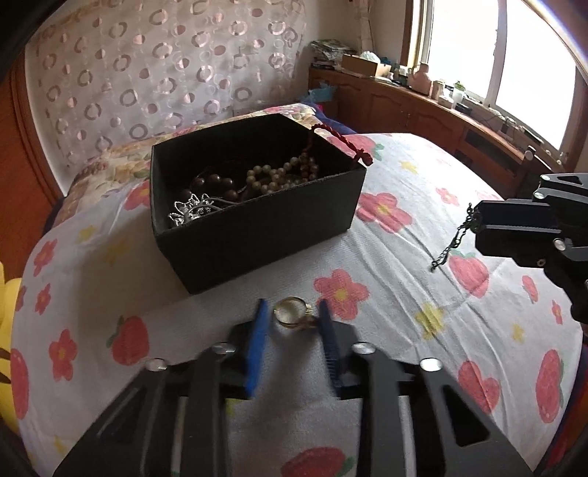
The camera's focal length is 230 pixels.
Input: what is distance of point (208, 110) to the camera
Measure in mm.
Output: About 1543 mm.
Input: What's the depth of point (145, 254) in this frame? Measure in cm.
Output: About 15.3 cm.
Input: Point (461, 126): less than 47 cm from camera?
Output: No.
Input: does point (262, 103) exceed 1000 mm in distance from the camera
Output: Yes.
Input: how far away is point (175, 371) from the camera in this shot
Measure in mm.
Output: About 66 mm.
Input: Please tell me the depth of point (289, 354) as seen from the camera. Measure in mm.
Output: About 114 mm.
